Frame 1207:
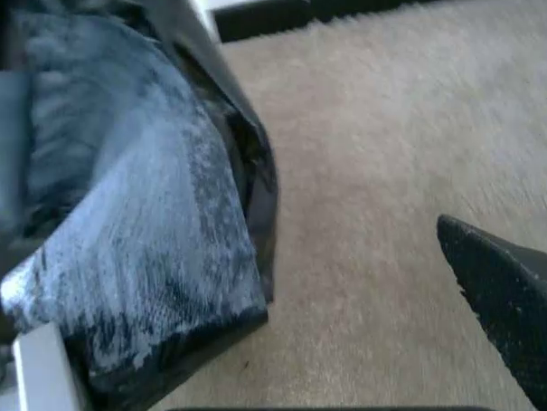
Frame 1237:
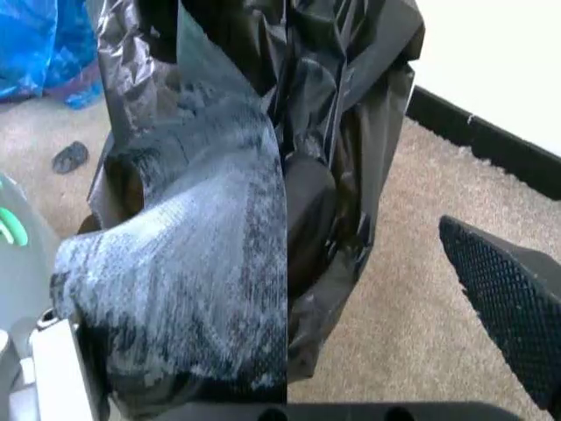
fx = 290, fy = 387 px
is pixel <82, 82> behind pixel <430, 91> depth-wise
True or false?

True

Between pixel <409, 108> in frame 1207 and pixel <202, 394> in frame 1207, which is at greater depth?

Pixel <409, 108> in frame 1207

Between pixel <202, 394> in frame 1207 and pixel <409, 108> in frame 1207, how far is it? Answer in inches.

13.7 inches

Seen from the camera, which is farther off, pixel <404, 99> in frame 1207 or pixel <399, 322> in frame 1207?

Pixel <404, 99> in frame 1207

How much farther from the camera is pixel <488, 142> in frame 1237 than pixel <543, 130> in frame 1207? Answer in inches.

7.1 inches

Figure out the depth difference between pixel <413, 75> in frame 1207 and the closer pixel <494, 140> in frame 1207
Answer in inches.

2.1 inches

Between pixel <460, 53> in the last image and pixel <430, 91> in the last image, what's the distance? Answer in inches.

2.8 inches

